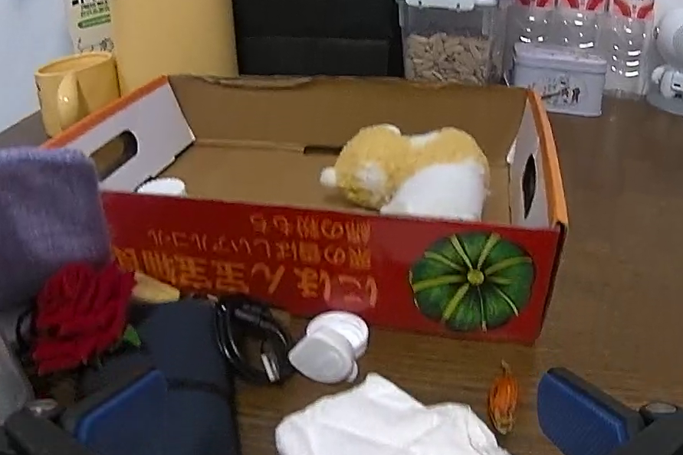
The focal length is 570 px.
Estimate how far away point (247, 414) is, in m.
0.247
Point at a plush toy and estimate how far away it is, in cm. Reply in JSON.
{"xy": [435, 172], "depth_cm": 34.1}
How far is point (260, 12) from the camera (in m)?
0.651
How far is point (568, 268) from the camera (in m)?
0.342
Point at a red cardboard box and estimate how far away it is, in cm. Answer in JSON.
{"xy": [257, 224], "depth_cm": 27.4}
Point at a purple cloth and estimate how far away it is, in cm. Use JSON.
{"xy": [44, 220], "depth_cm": 22.1}
